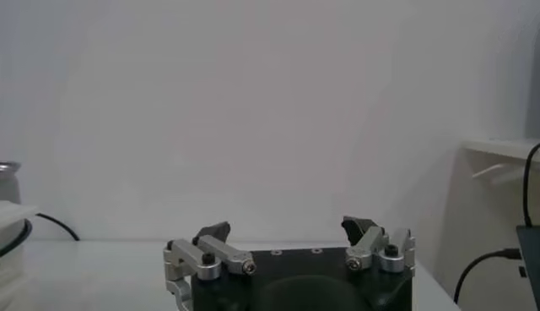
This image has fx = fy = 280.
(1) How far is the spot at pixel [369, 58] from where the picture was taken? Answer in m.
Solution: 0.525 m.
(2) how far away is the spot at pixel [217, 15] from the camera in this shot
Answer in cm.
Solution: 53.0 cm.
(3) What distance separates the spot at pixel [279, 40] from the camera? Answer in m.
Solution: 0.530 m.
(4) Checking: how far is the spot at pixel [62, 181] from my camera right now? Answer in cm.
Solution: 62.4 cm.
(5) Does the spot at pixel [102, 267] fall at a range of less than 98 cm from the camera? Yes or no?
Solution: Yes.
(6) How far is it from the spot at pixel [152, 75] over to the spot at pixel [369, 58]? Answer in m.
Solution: 0.429 m.
